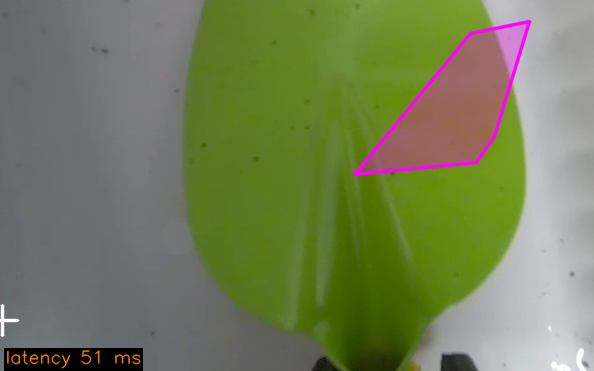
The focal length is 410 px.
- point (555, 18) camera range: 0.09 m
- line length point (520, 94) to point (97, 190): 0.10 m
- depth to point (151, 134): 0.10 m
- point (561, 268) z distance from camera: 0.10 m
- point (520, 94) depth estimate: 0.10 m
